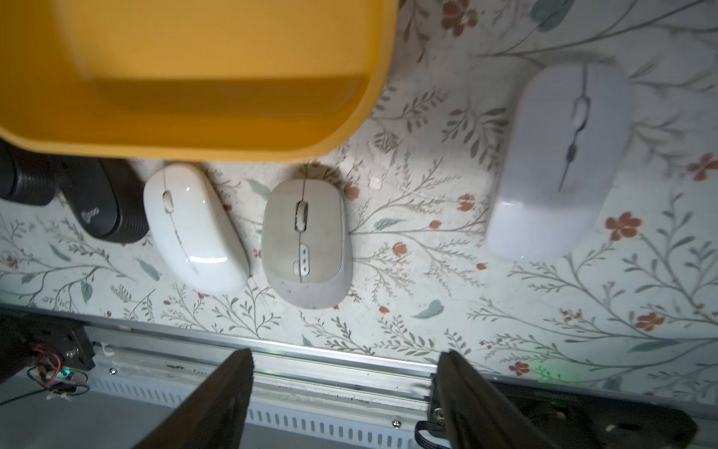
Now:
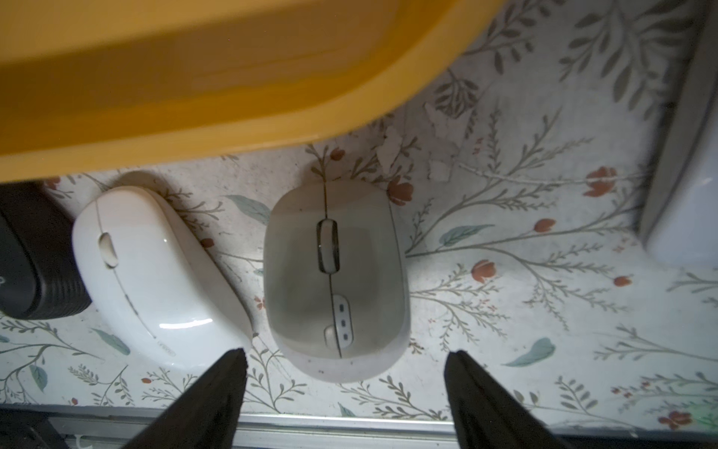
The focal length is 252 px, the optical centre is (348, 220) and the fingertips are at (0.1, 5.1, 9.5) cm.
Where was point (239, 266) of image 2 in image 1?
[246, 226]
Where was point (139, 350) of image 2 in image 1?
[175, 271]
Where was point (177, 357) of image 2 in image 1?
[199, 278]
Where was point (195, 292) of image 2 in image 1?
[218, 237]
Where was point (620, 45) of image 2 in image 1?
[473, 128]
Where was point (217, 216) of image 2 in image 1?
[237, 190]
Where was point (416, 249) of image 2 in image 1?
[359, 229]
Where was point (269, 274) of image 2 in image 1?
[265, 229]
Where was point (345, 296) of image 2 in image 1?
[307, 246]
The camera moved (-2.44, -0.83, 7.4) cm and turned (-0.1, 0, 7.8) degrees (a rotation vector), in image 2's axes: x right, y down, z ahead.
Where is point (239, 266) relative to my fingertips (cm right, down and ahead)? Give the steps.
Same point in image 1: (246, 226)
Lens distortion: small, but non-square pixels can throw off triangulation
Estimated depth ≈ 14.5 cm
Right of the camera = (x - centre x) · depth / focal length = (239 - 348) · 14.5 / 252 = -6.3 cm
Down from the camera = (y - centre y) · depth / focal length = (266 - 220) · 14.5 / 252 = 2.6 cm
From the fingertips = (right, down, depth) - fingertips = (-6.3, 2.6, 14.5) - (0.1, 5.1, 9.5) = (-6.4, -2.5, 5.0) cm
Is that point where the fingertips would close? no
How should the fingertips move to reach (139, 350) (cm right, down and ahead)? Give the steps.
Same point in image 1: (175, 271)
Lens distortion: small
Without the rotation = (175, 271) rotated by (0.1, 0, -7.8) degrees = (184, 294)
Shift in y = 294 - 350 = -56 px
Pixels from centre = 294 - 220 = 74 px
Depth = (focal length · move down - pixels from centre · move ahead) / shift = (252 · (-0.83) - 74 · 7.4) / (-56) = (-209.16 - 547.6) / (-56) = -756.76 / (-56) = 13.5 cm
Right of the camera ≈ -11.2 cm
Down from the camera ≈ 6.5 cm
From the fingertips = (right, down, depth) - fingertips = (-11.2, 6.5, 13.5) - (0.1, 5.1, 9.5) = (-11.3, 1.4, 4.0) cm
Is that point where the fingertips would close? no
